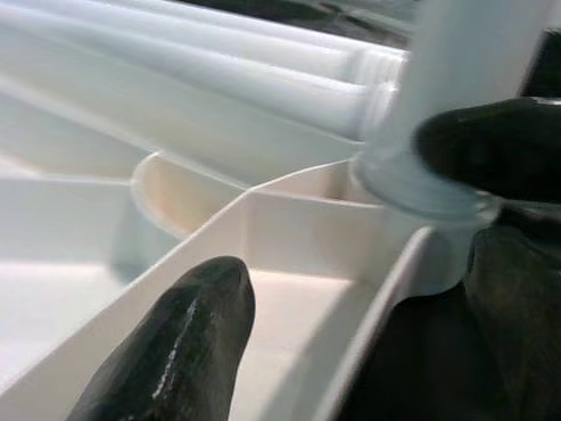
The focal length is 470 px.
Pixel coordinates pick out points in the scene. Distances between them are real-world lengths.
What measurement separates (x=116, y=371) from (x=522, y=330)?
0.209 feet

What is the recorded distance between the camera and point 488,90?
0.122 metres

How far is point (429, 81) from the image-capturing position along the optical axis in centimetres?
12.8

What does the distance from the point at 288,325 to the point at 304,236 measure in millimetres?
28

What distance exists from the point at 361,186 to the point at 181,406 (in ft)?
0.339

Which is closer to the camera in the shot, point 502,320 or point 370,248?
point 502,320

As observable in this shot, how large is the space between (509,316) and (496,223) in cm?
7.0

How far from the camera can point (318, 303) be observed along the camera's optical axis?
0.144 meters

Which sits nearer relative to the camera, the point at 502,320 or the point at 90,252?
the point at 502,320

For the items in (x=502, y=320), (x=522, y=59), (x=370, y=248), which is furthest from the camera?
(x=370, y=248)

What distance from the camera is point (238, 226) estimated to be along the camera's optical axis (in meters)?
0.140

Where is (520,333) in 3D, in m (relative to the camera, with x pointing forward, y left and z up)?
(0.076, -0.041, -0.021)

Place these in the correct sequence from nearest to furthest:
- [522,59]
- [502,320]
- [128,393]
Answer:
[128,393], [502,320], [522,59]

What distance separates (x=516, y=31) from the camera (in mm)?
115

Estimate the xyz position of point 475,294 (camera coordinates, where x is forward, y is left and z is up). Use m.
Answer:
(0.098, -0.042, -0.018)

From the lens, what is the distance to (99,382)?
0.209ft

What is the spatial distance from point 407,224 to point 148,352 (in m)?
0.098

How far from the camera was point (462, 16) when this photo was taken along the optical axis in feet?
0.384

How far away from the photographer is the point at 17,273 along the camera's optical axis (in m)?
0.165

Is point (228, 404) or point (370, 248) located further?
point (370, 248)

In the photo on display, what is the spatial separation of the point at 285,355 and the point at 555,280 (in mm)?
78

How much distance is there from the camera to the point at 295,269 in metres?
0.152

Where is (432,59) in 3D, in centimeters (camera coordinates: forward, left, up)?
(12.6, -4.2, 4.2)
